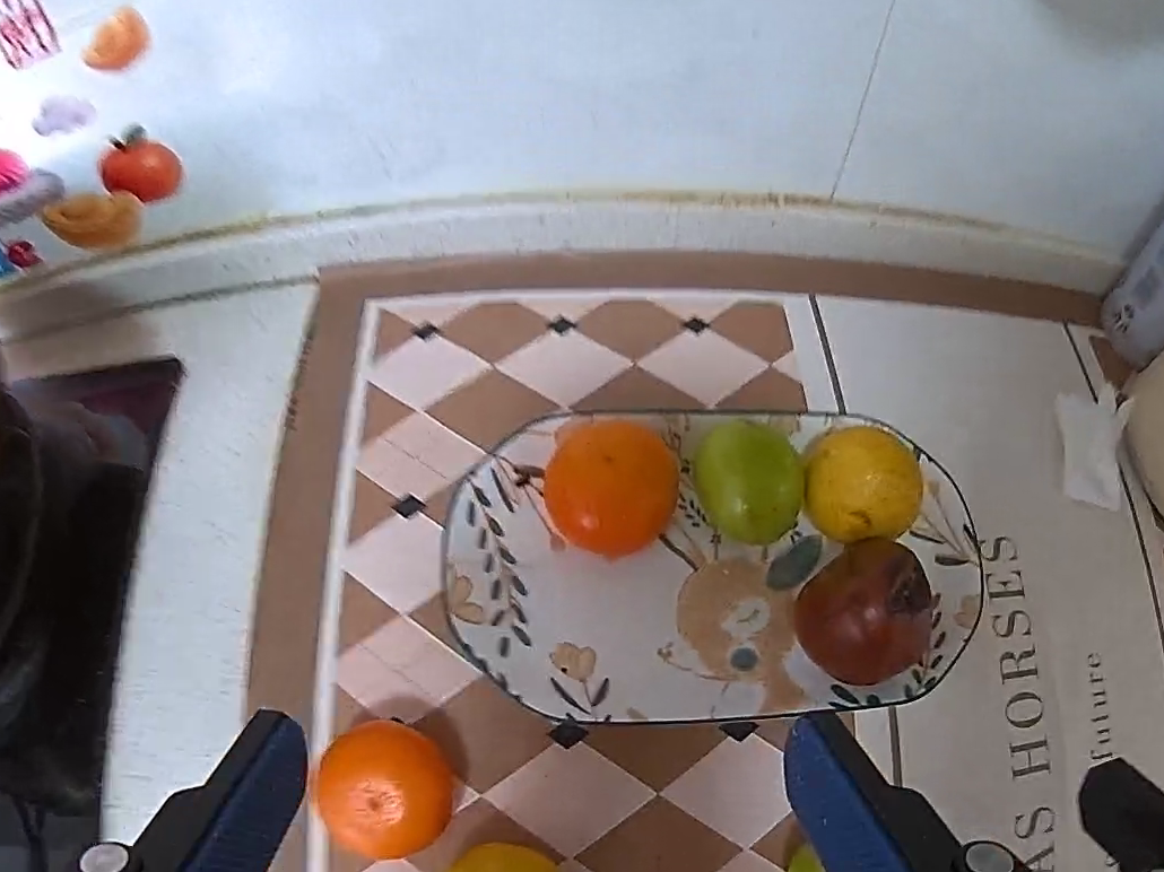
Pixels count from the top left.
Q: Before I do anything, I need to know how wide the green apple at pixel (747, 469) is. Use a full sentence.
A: The estimated width of the green apple at pixel (747, 469) is 5.3 centimeters.
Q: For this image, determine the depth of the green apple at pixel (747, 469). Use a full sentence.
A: In this image, the depth of the green apple at pixel (747, 469) is roughly 30.9 centimeters.
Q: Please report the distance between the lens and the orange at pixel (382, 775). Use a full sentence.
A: The camera sees the orange at pixel (382, 775) at a depth of 27.0 centimeters.
